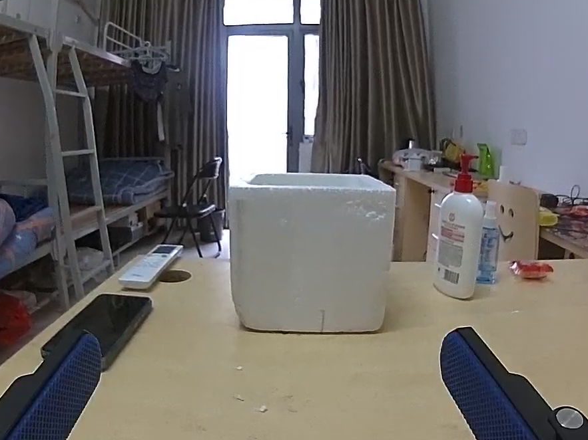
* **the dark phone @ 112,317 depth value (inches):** 16.7
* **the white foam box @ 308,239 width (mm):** 163
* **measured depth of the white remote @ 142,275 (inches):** 21.5
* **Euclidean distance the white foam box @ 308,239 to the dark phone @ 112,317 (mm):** 232
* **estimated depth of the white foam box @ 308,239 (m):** 0.408
